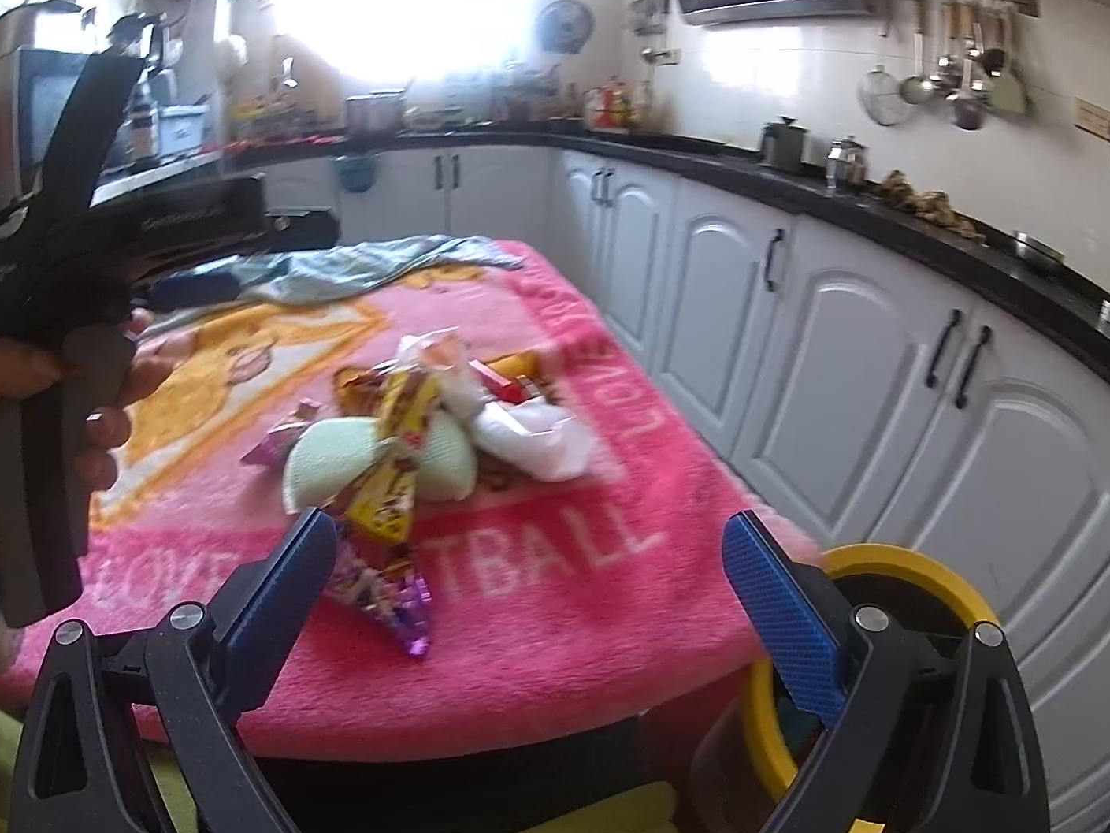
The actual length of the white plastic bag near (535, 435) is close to 8cm.
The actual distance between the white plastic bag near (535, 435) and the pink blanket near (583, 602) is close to 11cm.
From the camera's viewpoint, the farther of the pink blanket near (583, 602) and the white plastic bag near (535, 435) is the white plastic bag.
